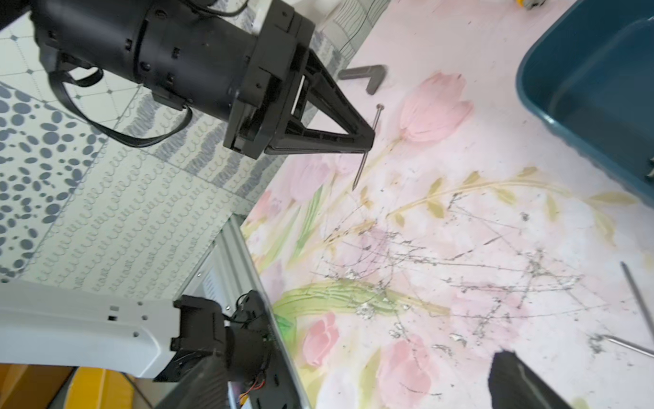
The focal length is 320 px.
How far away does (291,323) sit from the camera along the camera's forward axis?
0.479m

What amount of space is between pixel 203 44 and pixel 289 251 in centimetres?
38.5

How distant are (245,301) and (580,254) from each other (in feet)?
1.553

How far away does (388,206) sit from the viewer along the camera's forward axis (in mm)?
427

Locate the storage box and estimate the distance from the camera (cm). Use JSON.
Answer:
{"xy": [595, 51], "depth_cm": 29.0}

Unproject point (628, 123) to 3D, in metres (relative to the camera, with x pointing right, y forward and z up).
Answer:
(0.268, 0.260, 0.067)

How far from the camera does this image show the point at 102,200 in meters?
0.597

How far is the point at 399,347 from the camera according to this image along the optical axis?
0.351m

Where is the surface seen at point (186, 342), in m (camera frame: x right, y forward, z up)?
(-0.156, 0.387, -0.144)

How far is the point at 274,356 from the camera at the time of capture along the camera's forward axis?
0.467 m

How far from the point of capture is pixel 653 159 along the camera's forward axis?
0.238 m

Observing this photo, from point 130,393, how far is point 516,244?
76.8cm

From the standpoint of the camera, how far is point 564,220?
276 mm

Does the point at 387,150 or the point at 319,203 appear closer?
the point at 387,150

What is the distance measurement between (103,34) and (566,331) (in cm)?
37.0

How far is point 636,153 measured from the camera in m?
0.250

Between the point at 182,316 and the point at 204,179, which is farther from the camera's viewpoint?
the point at 204,179

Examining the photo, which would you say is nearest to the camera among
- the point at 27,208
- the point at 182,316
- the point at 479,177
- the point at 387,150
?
the point at 479,177
